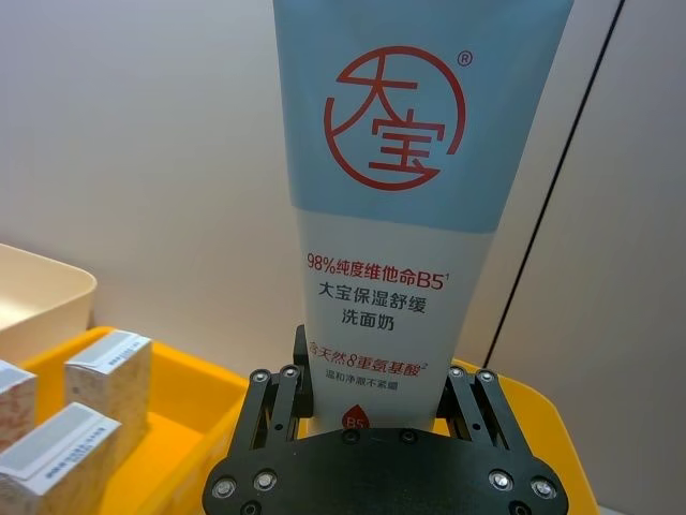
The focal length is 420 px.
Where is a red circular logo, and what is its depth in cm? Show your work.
Pixel: (408, 136)
Endpoints: (362, 183), (427, 52)
Apparent size = √((427 - 362)² + (183 - 52)²) = 146 px
Real size ≈ 3.4 cm
Distance from the camera = focal length · real size / apparent size = 420 · 3.4 / 146 = 9.8 cm
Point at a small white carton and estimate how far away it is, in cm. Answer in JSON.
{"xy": [56, 471], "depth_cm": 22.1}
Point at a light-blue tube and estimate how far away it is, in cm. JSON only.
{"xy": [411, 96], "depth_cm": 9.8}
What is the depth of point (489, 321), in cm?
43.7
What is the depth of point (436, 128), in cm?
10.0
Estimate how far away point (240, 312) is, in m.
0.488
